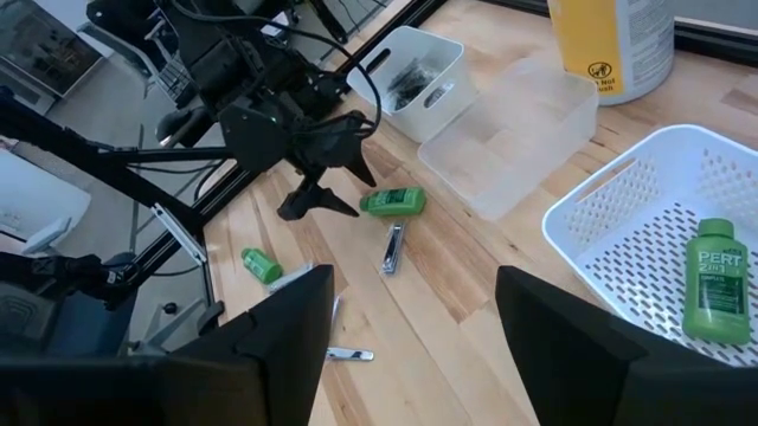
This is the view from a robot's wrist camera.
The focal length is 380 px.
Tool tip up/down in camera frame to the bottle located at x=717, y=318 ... down
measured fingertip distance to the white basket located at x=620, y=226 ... 33.8 centimeters
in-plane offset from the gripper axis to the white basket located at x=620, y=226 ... right: 22.1 centimeters and down: 8.2 centimeters
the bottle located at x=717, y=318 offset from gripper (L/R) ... right: 24.1 centimeters
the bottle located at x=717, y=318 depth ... 28.1 centimeters
